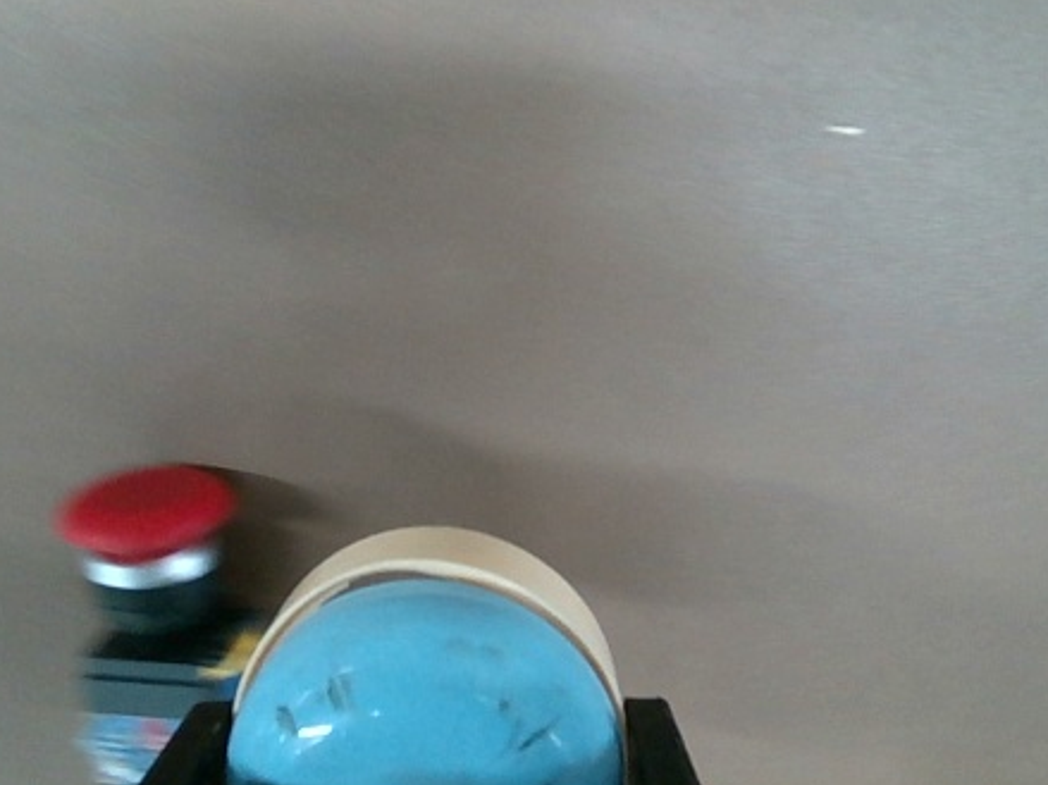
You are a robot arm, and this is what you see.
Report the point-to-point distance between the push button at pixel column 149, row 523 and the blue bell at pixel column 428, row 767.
11.6 cm.
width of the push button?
3.1 cm.
